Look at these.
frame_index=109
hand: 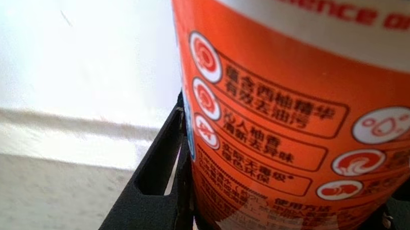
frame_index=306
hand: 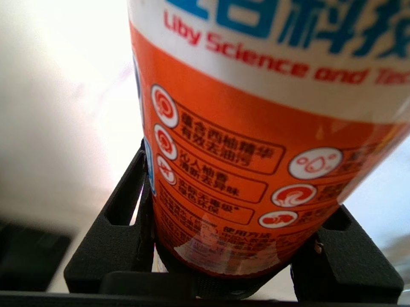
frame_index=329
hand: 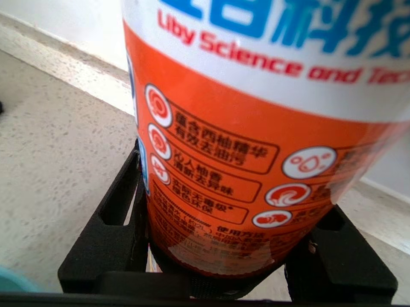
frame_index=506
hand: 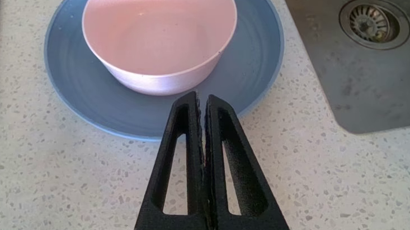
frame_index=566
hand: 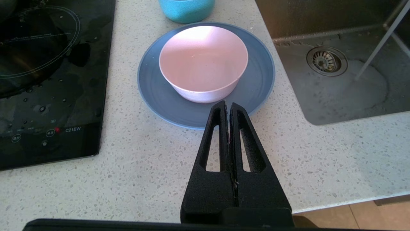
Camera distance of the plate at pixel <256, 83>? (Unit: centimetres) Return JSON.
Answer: {"answer_cm": 28.1}
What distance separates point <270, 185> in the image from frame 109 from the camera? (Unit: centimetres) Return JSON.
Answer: {"answer_cm": 6.8}
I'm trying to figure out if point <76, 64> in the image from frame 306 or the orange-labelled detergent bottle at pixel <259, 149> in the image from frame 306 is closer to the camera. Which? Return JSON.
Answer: {"answer": "orange-labelled detergent bottle at pixel <259, 149> in the image from frame 306"}
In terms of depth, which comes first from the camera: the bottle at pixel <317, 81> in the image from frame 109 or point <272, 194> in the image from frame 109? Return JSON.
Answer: {"answer": "bottle at pixel <317, 81> in the image from frame 109"}
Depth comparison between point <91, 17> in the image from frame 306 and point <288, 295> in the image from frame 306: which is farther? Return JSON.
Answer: {"answer": "point <288, 295> in the image from frame 306"}
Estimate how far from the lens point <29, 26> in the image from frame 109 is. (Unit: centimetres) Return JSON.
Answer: {"answer_cm": 17.6}
